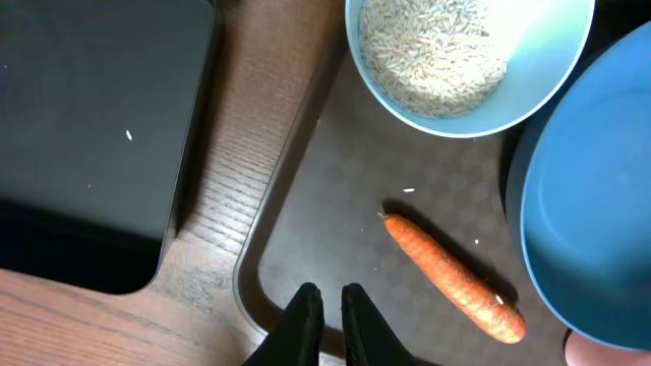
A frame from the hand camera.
- Where along the depth axis is the pale-blue bowl, counting from the camera (inches)?
- 7.0 inches from the camera.
- Measure the width of the orange carrot from the image. Give it in inches.
- It's about 0.9 inches across.
- longest dimension the orange carrot
Give it in inches.
- It's about 4.9 inches long.
- From where this photo was taken, how far away is the big blue dish (inches)?
- I'd estimate 9.0 inches.
- Please tell me the depth of the brown serving tray as seen from the camera. Give it in inches.
- The brown serving tray sits about 8.7 inches away.
